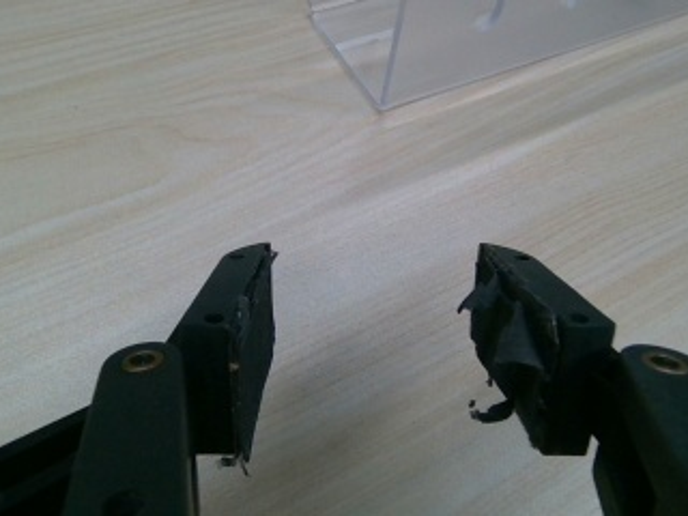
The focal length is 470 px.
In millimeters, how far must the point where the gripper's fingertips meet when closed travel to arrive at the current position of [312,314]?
30

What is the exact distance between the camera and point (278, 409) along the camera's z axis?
0.404 feet

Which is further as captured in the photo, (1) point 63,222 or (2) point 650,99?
(2) point 650,99

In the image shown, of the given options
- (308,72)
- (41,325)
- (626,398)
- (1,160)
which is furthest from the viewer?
(308,72)

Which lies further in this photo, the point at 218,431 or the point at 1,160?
the point at 1,160

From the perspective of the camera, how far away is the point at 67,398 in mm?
120

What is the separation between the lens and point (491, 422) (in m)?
0.125

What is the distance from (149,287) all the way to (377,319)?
68 millimetres

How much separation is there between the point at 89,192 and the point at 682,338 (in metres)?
0.192

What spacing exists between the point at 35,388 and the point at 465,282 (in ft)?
0.408

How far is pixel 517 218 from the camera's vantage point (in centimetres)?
15.9

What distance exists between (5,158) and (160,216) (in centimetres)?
5.9

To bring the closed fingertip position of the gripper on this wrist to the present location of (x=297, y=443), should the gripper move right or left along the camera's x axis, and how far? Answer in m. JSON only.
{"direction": "left", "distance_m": 0.019}

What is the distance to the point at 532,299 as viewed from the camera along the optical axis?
0.247 feet

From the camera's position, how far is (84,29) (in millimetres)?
187

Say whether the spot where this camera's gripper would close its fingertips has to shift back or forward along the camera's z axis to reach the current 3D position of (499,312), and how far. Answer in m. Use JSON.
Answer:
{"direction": "back", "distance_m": 0.028}

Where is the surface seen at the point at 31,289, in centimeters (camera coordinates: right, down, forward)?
(-9.1, 0.9, 13.3)

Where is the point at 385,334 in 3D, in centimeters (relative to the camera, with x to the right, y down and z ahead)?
(1.2, 2.2, 13.6)

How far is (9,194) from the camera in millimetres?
147

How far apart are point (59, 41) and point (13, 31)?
20 millimetres

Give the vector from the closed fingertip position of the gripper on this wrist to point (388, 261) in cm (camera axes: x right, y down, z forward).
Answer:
(0.6, -0.7, 3.4)

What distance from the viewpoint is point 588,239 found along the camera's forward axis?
15.7 cm

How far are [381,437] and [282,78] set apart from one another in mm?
136

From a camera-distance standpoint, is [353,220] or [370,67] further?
[370,67]

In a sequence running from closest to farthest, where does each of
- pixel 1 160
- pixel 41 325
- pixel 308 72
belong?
pixel 41 325, pixel 1 160, pixel 308 72

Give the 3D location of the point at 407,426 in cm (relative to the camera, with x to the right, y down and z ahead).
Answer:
(1.7, 4.5, 12.4)

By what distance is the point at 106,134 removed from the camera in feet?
0.532
